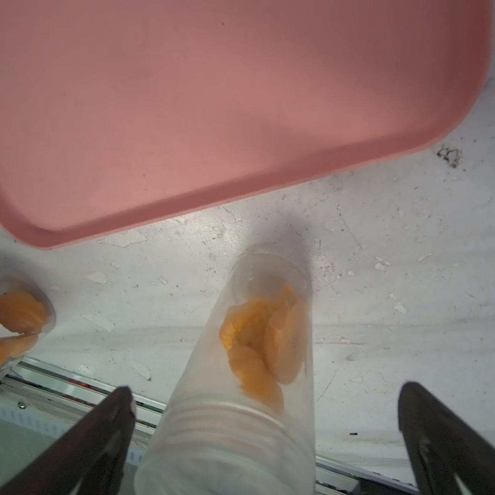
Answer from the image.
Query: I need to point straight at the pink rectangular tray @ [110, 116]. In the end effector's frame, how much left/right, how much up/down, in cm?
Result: left: 9.2 centimeters / up: 7.7 centimeters
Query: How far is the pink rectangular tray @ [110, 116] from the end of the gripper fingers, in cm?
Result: 16.5 centimeters
